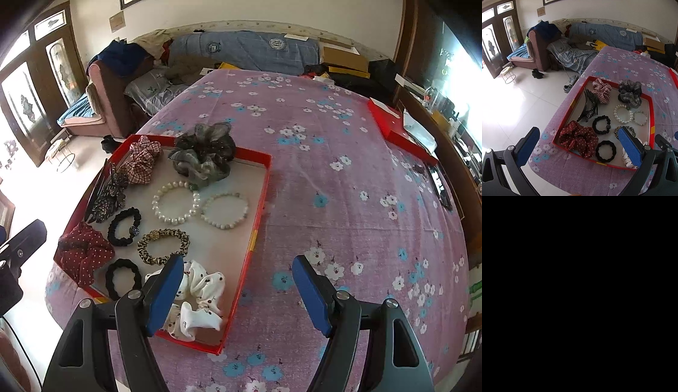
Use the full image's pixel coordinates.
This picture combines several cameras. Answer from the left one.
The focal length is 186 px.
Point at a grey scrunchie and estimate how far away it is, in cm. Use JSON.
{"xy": [204, 157], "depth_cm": 23.3}
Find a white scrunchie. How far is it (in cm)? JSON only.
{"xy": [200, 294], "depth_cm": 16.4}
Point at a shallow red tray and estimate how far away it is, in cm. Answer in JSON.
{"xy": [259, 208], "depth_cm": 22.3}
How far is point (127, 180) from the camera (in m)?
0.24
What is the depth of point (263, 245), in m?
0.22
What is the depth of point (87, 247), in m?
0.17
